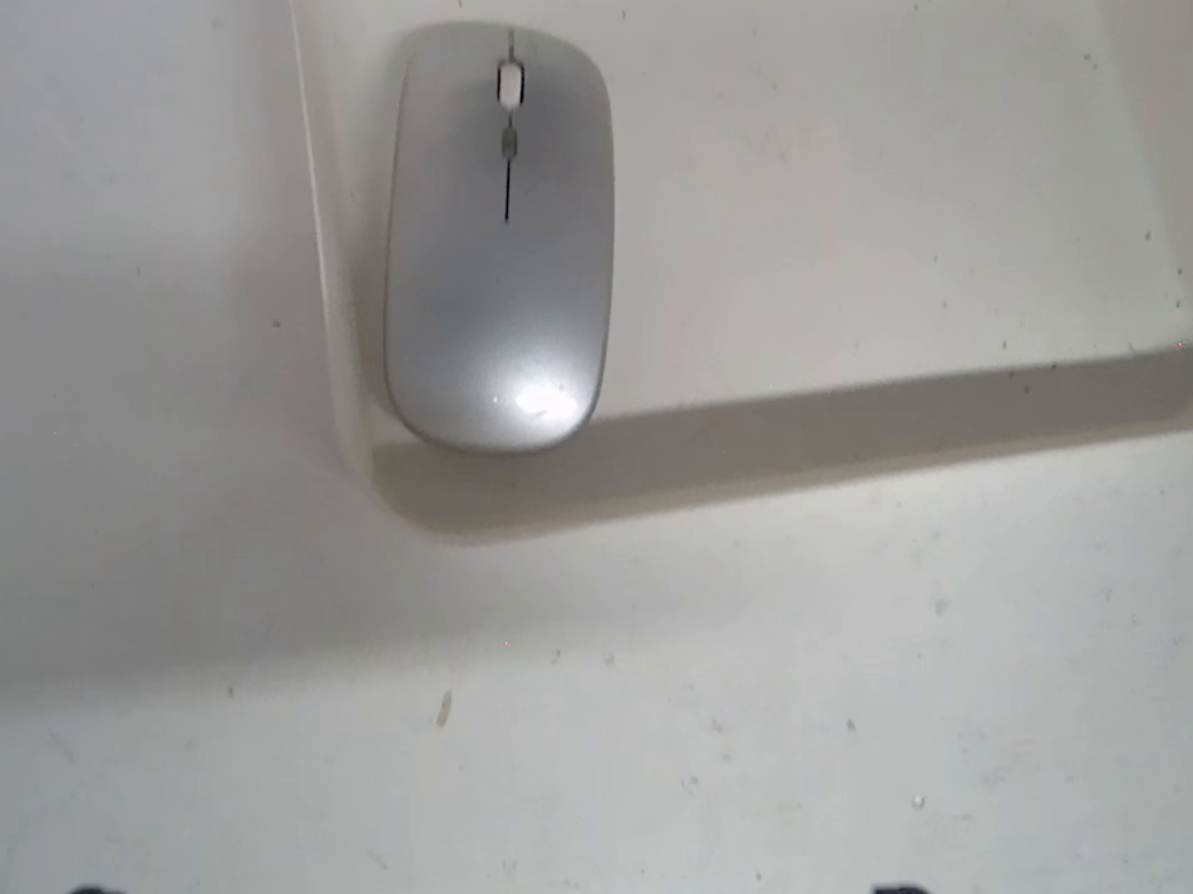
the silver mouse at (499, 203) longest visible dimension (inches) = 4.3
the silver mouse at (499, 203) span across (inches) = 2.2
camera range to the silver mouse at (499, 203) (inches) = 8.3
